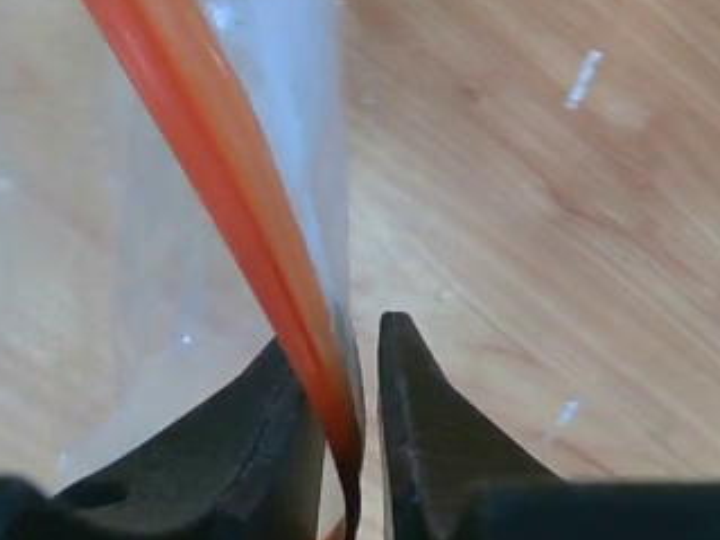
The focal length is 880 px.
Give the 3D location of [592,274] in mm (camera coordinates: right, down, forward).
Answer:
(100, 2, 375)

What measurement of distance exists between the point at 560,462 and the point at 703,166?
14.3 cm

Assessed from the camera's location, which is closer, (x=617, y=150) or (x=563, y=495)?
(x=563, y=495)

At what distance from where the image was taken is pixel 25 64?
1.102 ft

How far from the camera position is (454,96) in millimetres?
354

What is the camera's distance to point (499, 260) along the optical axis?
1.213 ft

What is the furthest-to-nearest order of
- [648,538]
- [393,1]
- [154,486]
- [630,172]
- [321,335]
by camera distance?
[630,172] > [393,1] > [321,335] > [154,486] > [648,538]

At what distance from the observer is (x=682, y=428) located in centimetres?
39.3

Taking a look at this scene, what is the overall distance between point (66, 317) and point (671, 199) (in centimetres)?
25.6

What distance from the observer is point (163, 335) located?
361 mm

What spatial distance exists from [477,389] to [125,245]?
0.158 metres

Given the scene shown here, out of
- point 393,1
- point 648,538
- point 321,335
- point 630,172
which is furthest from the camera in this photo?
point 630,172

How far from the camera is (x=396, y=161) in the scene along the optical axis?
357 millimetres

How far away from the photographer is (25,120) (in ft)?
1.115

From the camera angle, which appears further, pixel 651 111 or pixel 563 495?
pixel 651 111

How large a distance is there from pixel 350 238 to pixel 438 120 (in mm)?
60

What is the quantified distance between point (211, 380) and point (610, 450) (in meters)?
0.178

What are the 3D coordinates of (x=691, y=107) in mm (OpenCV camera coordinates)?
(141, -69, 365)

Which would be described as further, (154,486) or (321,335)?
(321,335)

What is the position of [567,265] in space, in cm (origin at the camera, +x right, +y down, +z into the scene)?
(8.9, -0.2, 37.3)

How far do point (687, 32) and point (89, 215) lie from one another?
25.6 centimetres

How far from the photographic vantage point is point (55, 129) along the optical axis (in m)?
0.342

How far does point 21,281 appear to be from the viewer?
0.352 m
